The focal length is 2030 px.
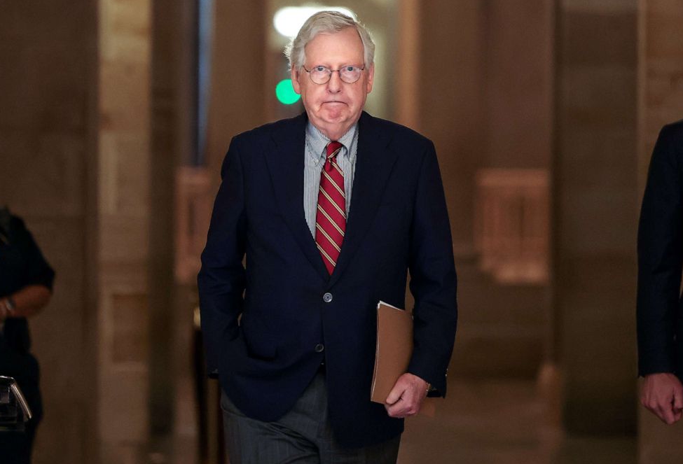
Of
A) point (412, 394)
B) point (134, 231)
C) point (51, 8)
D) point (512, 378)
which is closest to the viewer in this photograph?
point (412, 394)

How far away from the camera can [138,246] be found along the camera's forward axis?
14.6m

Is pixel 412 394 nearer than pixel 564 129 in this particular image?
Yes

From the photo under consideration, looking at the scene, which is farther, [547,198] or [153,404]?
[547,198]

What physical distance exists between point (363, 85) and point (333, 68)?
0.36 ft

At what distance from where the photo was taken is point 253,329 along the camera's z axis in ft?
18.9

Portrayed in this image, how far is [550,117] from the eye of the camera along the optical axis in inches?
642

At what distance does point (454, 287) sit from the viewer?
5.70 m

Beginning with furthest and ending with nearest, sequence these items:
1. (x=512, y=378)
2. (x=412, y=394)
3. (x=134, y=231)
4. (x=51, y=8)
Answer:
1. (x=512, y=378)
2. (x=134, y=231)
3. (x=51, y=8)
4. (x=412, y=394)

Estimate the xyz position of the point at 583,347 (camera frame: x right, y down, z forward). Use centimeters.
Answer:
(180, 86, 1512)

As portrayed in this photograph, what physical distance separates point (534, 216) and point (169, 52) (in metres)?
11.6

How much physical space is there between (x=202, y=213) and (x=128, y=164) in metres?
11.1

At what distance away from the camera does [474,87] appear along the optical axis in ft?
83.8

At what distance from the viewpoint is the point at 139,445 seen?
14.2m

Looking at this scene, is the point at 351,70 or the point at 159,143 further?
the point at 159,143

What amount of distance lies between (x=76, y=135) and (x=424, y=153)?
458cm

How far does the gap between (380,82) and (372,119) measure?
23.1 m

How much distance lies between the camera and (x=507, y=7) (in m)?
26.5

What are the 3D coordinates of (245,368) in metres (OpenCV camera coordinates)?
(-0.27, 0.38, 5.65)

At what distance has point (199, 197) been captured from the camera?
84.0ft

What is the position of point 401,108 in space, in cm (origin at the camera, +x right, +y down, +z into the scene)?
(78, -160, 2621)

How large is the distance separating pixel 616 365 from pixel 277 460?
9.47 meters

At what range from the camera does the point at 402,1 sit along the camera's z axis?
26126mm
